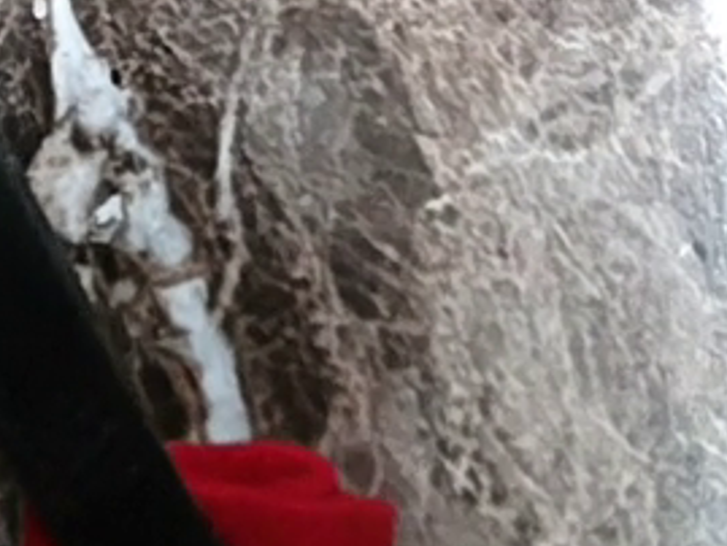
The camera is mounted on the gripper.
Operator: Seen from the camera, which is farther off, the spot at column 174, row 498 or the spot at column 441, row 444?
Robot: spot at column 441, row 444
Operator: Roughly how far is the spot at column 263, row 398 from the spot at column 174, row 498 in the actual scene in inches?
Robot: 1.4
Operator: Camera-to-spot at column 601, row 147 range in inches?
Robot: 3.9
